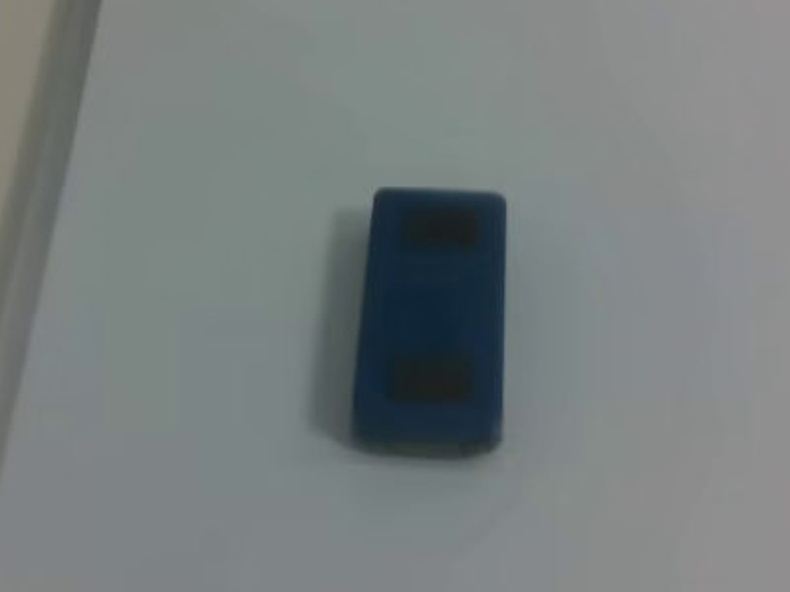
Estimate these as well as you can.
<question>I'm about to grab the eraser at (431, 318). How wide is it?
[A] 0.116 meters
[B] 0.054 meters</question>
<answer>B</answer>
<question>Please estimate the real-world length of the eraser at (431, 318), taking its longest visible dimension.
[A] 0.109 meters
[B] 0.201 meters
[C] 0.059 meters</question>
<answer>A</answer>
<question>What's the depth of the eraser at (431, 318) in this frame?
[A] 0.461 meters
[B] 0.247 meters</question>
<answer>A</answer>
